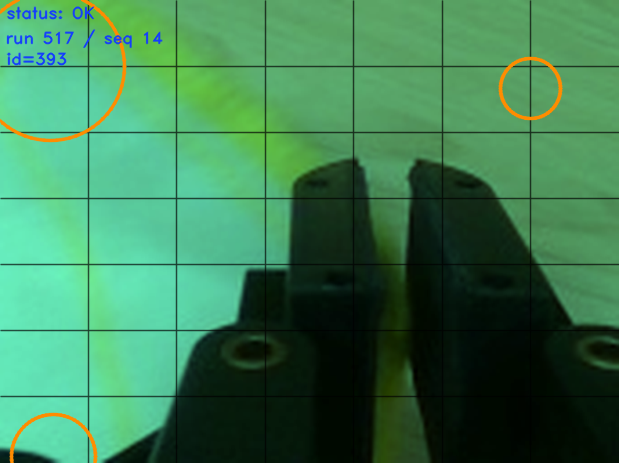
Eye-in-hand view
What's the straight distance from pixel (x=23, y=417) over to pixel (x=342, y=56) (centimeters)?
9.2
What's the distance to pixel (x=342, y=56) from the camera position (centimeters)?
16.3
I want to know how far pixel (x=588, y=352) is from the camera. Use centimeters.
7.5
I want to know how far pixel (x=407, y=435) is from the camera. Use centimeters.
10.9
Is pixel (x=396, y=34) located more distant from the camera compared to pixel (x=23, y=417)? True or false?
true
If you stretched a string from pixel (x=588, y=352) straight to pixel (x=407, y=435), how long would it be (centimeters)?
4.1
